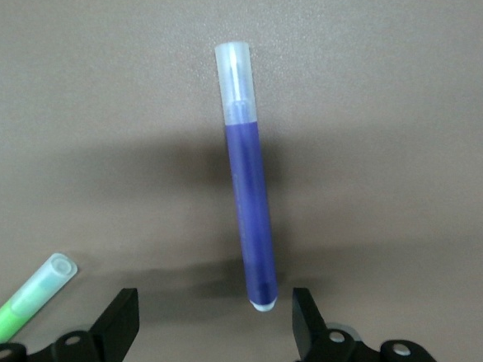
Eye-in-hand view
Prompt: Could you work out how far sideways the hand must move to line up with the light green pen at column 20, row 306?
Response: 4 in to the left

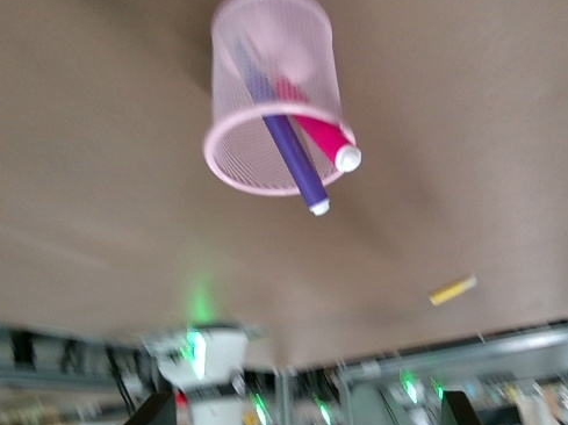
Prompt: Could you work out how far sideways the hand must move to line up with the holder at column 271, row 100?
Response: 1 in to the left

